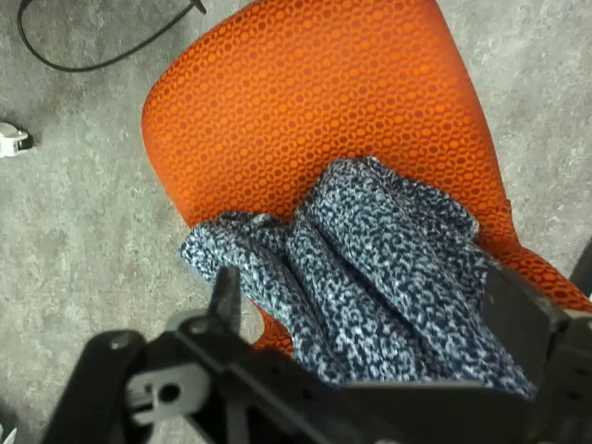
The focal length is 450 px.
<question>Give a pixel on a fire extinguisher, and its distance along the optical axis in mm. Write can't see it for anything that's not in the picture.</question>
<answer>can't see it</answer>
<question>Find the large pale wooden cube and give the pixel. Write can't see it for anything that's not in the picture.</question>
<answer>can't see it</answer>
<question>What is the distance between the camera and the seat located at [320, 111]? Write can't see it for anything that's not in the picture.</question>
<answer>about 711mm</answer>
